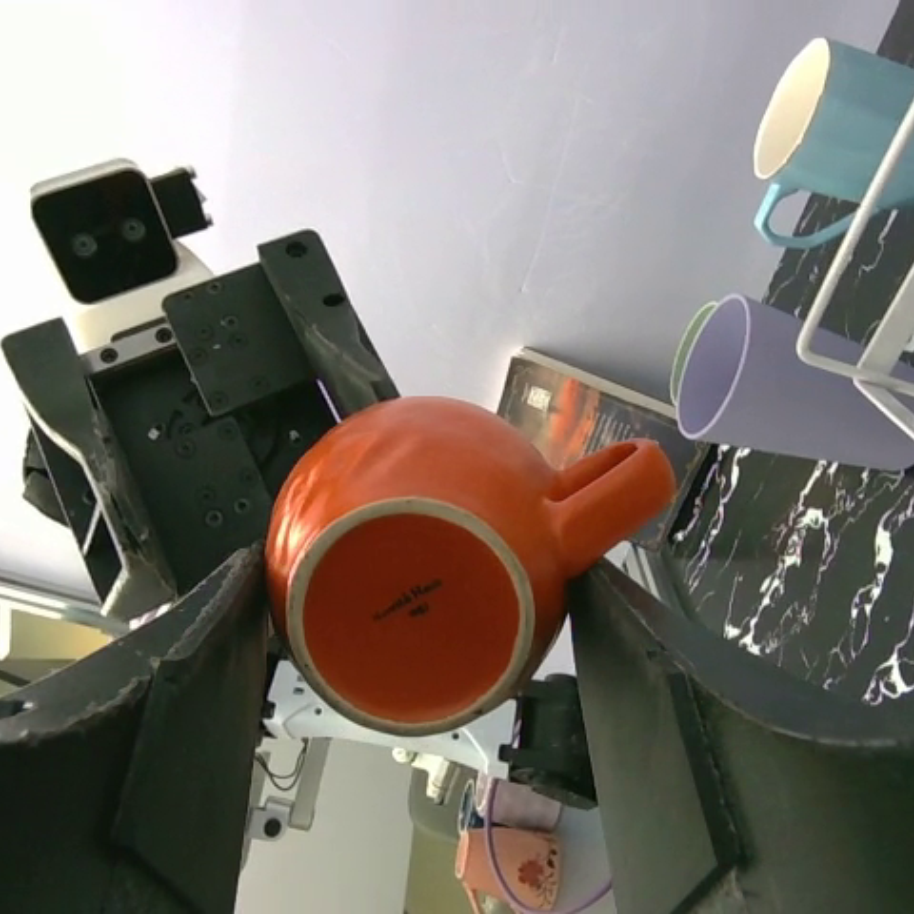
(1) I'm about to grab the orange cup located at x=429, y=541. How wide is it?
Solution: 53 millimeters
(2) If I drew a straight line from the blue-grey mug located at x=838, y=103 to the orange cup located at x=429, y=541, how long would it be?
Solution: 440 millimeters
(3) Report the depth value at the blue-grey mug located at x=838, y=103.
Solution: 420 millimeters
